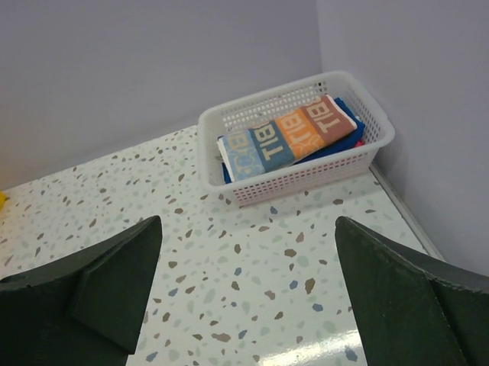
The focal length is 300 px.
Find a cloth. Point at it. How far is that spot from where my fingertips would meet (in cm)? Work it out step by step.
Where the fingertips would meet: pixel (247, 223), depth ~ 14.9 cm
Cloth: pixel (265, 148), depth ~ 60.7 cm
Ahead = object depth - fingertip depth = 60.7 - 14.9 = 45.8 cm
Right of the fingertips ~ 3.1 cm
Down from the fingertips ~ -9.7 cm
Total distance = sqrt(ahead**2 + right**2 + down**2) = sqrt(45.8**2 + 3.1**2 + (-9.7)**2) = 46.9 cm
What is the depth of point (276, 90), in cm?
67.7
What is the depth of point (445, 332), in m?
0.066
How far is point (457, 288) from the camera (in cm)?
6.3
